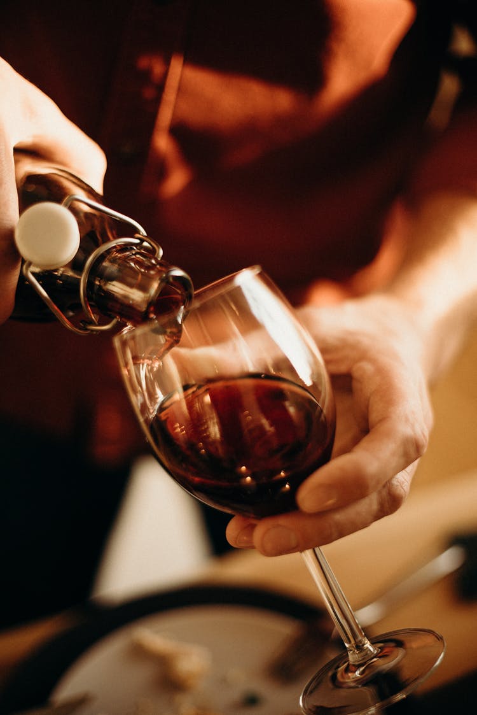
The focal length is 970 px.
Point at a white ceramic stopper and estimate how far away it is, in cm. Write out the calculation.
Pixel: (47, 235)
Opposite edges: (39, 204), (56, 267)
Apparent span = sqrt((56 - 39)**2 + (267 - 204)**2) = 65 px
True span ~ 2.7 cm
Depth = focal length * true span / apparent span = 970 * 2.7 / 65 = 40.3 cm
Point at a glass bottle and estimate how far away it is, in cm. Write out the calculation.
Pixel: (88, 258)
Opposite edges: (15, 162), (165, 324)
Apparent span = sqrt((165 - 15)**2 + (324 - 162)**2) = 221 px
True span ~ 9.6 cm
Depth = focal length * true span / apparent span = 970 * 9.6 / 221 = 42.1 cm
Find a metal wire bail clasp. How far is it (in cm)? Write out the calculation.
Pixel: (87, 267)
Opposite edges: (57, 318), (116, 211)
Apparent span = sqrt((116 - 57)**2 + (318 - 211)**2) = 122 px
True span ~ 5.4 cm
Depth = focal length * true span / apparent span = 970 * 5.4 / 122 = 42.9 cm
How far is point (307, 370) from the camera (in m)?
0.411
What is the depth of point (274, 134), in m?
0.598
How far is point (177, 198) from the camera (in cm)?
58.4
